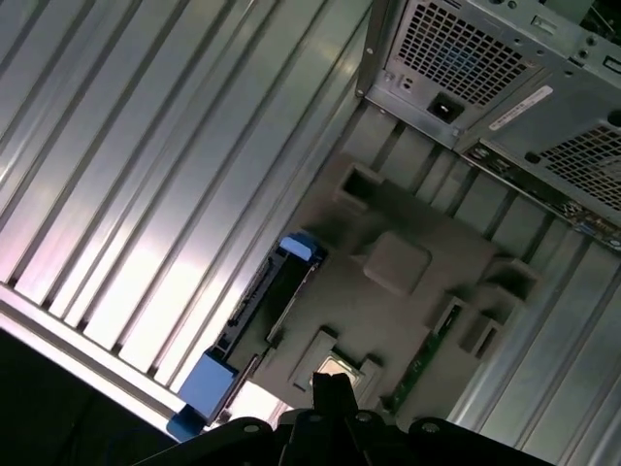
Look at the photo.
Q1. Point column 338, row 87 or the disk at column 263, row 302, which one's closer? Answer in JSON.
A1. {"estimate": "disk at column 263, row 302"}

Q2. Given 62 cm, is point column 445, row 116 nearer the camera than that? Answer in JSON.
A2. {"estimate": true}

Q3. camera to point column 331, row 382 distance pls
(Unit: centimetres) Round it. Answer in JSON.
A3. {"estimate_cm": 15}

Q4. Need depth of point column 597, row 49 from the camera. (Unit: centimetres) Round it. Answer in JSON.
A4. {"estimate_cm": 18}

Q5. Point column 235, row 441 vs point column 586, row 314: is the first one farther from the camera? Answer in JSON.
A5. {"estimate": false}

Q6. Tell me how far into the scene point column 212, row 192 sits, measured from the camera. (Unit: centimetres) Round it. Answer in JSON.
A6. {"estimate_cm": 36}

